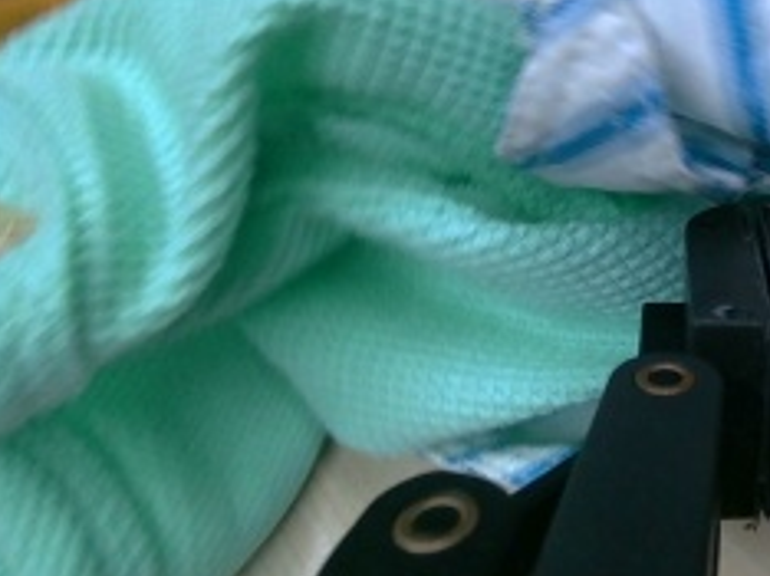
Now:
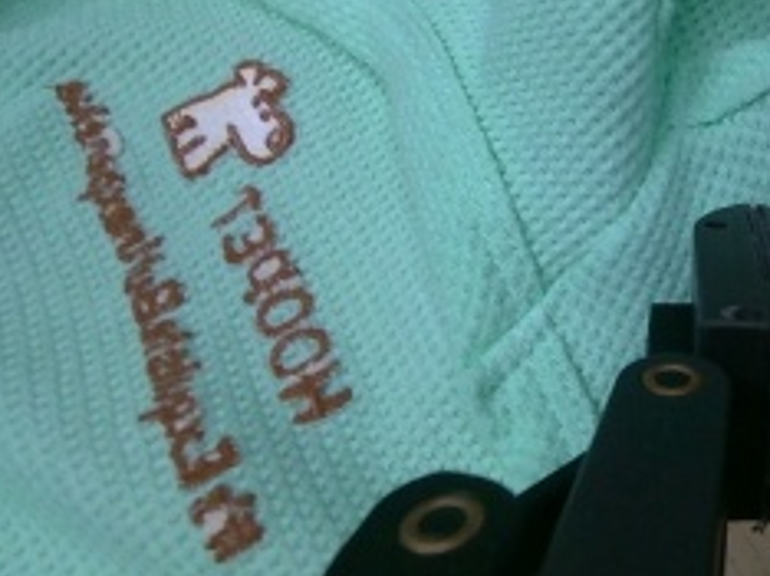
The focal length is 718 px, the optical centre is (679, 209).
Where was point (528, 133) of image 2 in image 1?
hidden
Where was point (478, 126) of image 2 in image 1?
hidden
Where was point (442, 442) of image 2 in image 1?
out of view
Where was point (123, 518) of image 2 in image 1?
out of view
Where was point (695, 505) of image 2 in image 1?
on the gripper
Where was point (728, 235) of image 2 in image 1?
on the gripper
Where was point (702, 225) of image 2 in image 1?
on the gripper
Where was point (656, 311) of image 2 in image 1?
on the gripper
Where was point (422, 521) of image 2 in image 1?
on the gripper
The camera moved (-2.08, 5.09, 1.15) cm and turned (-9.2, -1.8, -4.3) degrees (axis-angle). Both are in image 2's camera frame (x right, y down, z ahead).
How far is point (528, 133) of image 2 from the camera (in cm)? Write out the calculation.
Match in image 1: hidden, so can't triangulate
Estimated depth: about 10.0 cm
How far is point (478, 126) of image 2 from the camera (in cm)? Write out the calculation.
Match in image 1: hidden, so can't triangulate
Estimated depth: about 10.5 cm
